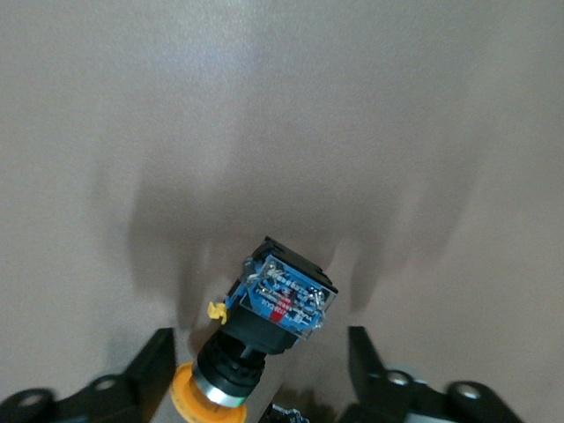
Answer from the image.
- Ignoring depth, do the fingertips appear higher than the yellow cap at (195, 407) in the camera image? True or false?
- True
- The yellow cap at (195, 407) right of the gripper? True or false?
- False
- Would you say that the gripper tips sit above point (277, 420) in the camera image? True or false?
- True
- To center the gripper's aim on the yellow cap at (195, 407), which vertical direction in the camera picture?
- Down
